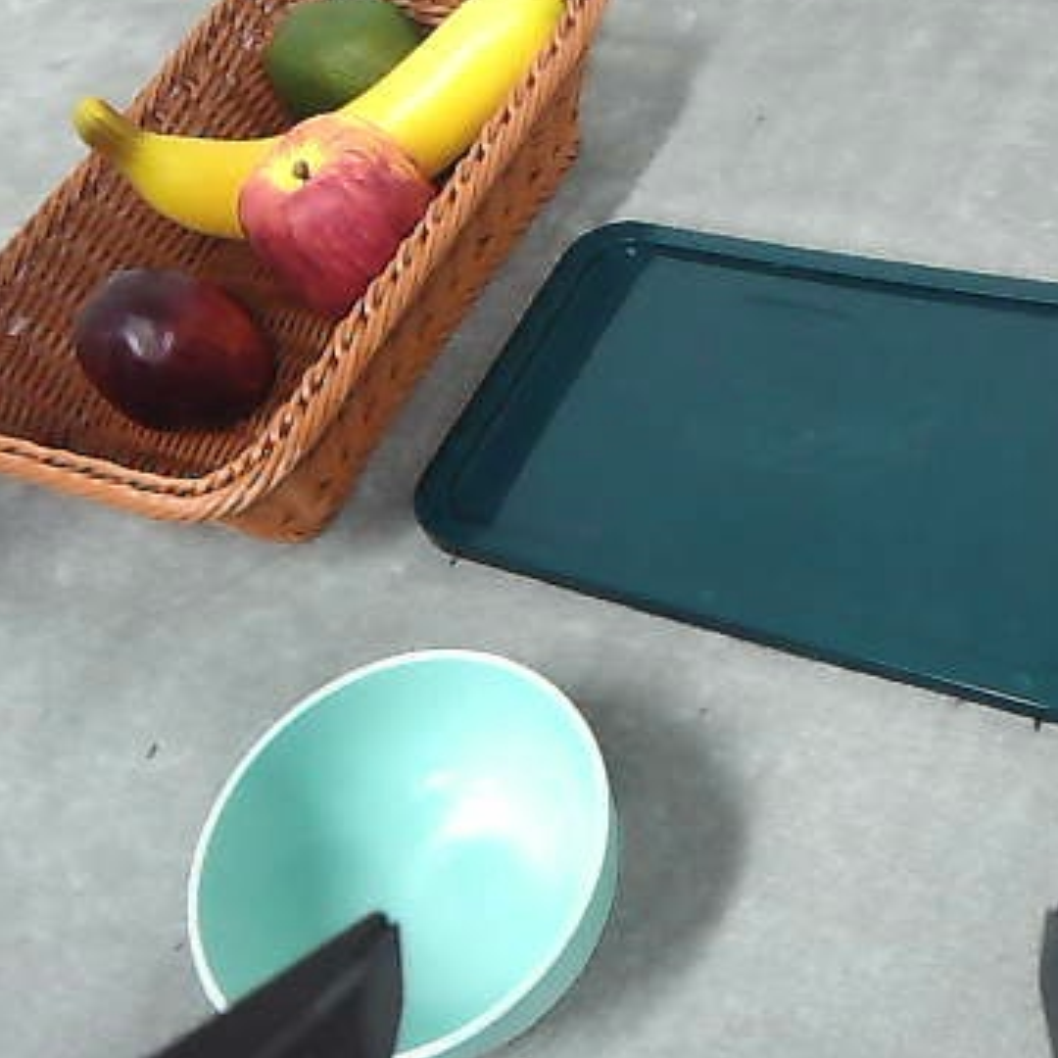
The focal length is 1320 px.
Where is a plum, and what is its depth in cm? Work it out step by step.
Position in the image: (171, 342)
Edge pixels: (117, 407), (229, 294)
Span in the image = sqrt((229 - 117)^2 + (407 - 294)^2) = 159 px
Actual span ≈ 5.9 cm
Distance = focal length * actual span / span in the image = 1320 * 5.9 / 159 = 49.0 cm
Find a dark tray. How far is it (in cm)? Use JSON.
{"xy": [841, 465], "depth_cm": 45.4}
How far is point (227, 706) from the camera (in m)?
0.469
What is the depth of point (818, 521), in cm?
44.3
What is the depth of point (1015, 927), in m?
0.362
